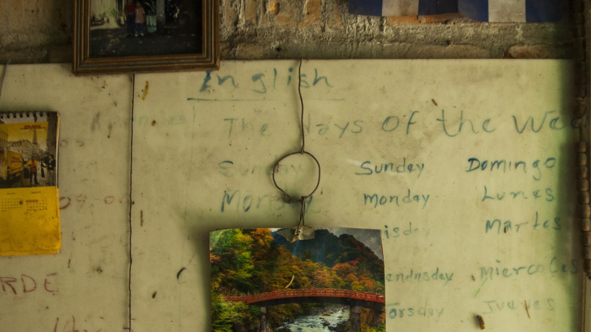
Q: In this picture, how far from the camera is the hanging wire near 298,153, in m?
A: Roughly 0.868 m
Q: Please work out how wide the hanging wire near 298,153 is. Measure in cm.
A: Roughly 5.6 cm
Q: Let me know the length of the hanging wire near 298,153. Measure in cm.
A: Roughly 23.4 cm
